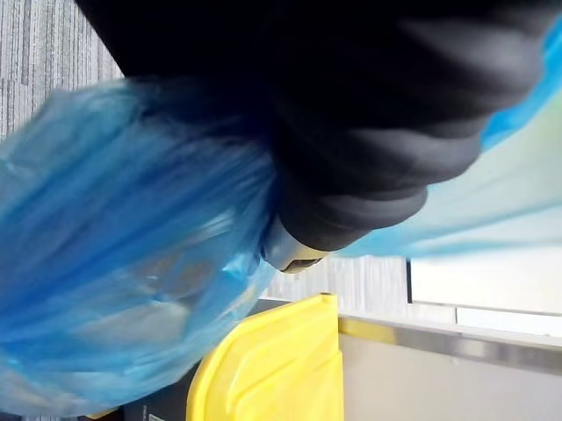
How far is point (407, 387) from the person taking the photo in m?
0.48

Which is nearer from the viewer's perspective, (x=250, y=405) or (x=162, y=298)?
(x=162, y=298)

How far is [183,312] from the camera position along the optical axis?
0.10m

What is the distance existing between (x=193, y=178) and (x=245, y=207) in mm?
18

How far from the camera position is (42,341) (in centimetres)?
8.3

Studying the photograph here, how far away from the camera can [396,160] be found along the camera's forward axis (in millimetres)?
61

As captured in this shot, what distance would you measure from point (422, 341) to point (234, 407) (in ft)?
1.14

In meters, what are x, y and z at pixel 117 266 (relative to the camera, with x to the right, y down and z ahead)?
(-0.052, 0.014, 0.081)

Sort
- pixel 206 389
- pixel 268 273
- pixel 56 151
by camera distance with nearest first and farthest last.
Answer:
1. pixel 56 151
2. pixel 268 273
3. pixel 206 389

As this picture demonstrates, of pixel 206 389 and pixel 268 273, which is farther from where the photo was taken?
pixel 206 389

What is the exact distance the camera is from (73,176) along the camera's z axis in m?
0.08

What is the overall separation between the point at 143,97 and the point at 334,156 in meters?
0.06

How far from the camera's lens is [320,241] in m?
0.09

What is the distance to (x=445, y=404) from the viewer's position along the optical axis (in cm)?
44.1

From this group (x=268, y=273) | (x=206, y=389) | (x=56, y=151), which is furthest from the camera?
(x=206, y=389)

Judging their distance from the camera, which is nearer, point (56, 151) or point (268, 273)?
point (56, 151)

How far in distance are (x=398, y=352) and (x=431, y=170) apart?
520 millimetres

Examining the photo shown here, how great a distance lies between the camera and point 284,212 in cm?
8.4

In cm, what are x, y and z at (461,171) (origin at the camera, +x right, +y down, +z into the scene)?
(4.6, -1.3, 7.0)

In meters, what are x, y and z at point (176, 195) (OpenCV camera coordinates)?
(-0.033, -0.007, 0.079)

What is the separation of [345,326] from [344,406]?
0.17 metres

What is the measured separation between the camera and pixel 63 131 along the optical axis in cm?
7.2

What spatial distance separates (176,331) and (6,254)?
60mm
